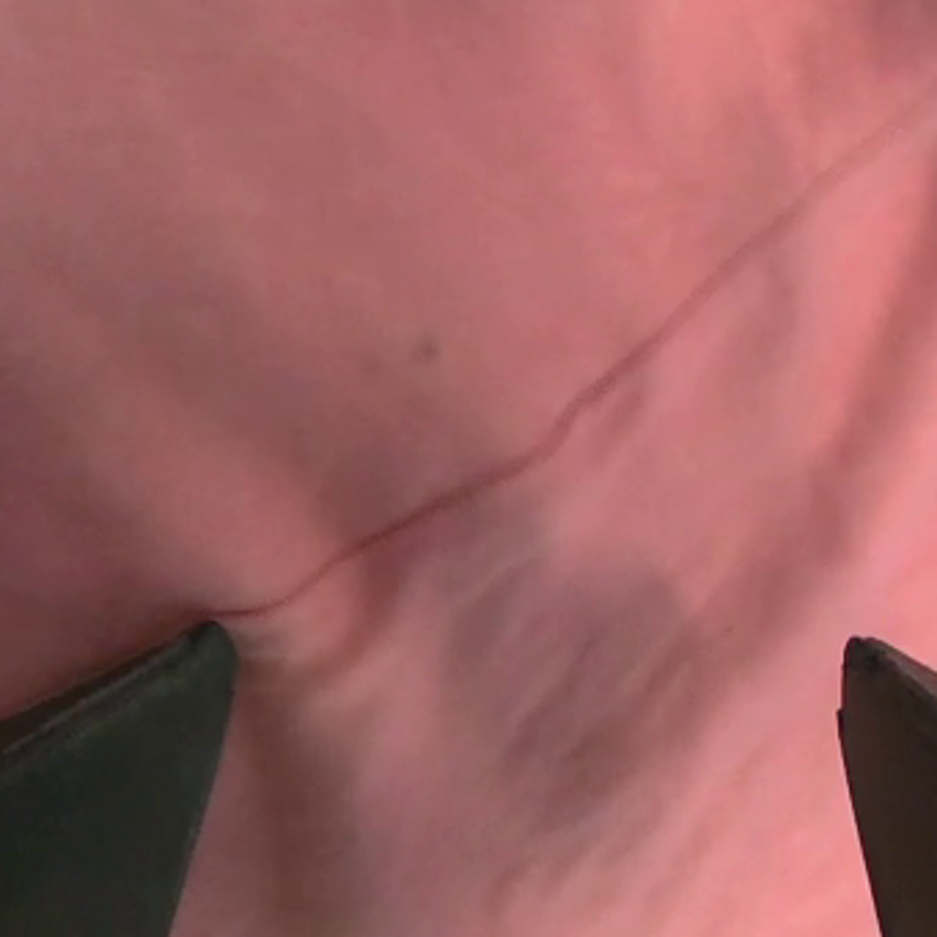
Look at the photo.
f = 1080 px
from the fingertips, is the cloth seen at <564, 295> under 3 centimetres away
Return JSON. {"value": false}
